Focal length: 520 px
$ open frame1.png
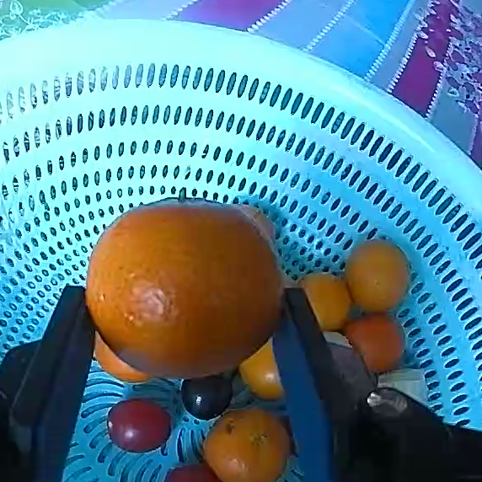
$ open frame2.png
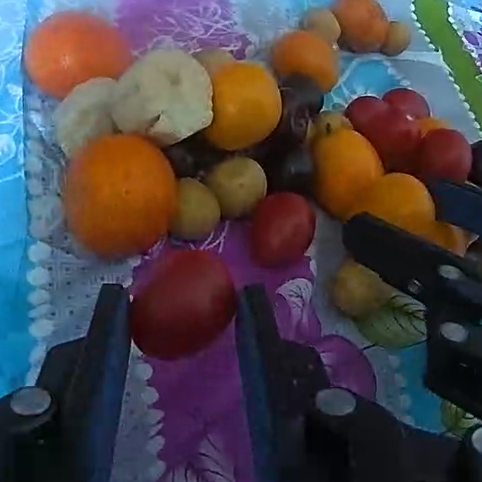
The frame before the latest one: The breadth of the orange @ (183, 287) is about 0.041 m.
